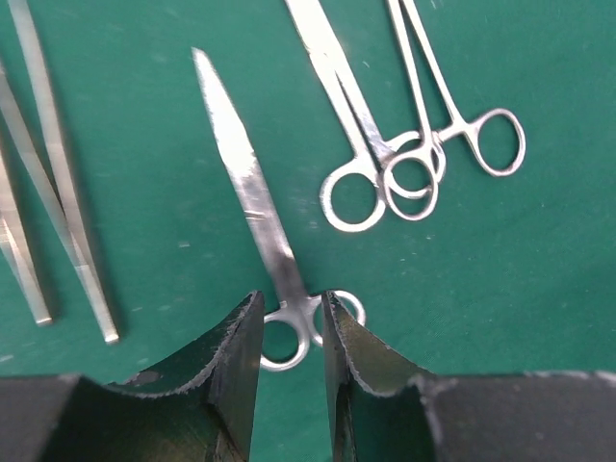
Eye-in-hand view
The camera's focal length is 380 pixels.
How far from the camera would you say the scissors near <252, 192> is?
It's roughly 15.0 cm from the lens.
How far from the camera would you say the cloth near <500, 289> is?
It's roughly 17.6 cm from the lens.
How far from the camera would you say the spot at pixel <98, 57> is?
It's roughly 13.3 cm from the lens.
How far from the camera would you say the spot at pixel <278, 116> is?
It's roughly 14.5 cm from the lens.
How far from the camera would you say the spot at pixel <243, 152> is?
It's roughly 14.6 cm from the lens.
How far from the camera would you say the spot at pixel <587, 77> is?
It's roughly 15.7 cm from the lens.
